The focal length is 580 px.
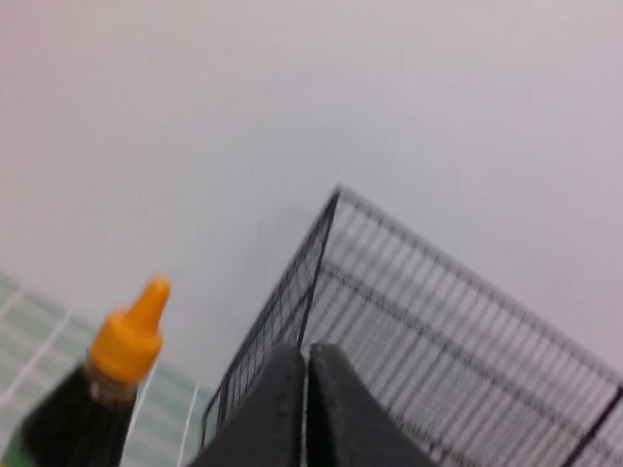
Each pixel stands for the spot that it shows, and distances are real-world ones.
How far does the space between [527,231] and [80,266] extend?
0.414 m

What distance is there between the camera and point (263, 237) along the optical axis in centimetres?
53.6

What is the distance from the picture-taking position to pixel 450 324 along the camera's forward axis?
0.568 m

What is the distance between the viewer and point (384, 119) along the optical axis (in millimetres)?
516

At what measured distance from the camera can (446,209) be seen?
53.9 cm

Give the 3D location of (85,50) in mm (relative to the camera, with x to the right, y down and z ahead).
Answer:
(-190, -154, 492)

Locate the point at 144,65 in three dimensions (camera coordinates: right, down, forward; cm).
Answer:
(-14.2, -14.3, 49.7)

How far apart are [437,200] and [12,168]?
0.380 meters

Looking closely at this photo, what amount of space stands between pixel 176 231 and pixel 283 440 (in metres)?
0.469

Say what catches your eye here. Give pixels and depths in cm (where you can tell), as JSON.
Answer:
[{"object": "dark-sauce bottle", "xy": [93, 396], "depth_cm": 23.7}, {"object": "wire rack", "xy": [398, 292]}]

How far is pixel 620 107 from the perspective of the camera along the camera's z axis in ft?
1.712

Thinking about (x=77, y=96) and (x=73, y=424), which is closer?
(x=73, y=424)

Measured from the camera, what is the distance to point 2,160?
51.1 cm

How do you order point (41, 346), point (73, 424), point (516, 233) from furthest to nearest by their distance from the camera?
point (516, 233) → point (41, 346) → point (73, 424)

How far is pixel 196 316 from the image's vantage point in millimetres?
552

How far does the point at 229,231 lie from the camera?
0.534 meters

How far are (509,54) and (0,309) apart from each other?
18.81 inches

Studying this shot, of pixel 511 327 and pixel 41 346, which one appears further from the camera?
pixel 511 327
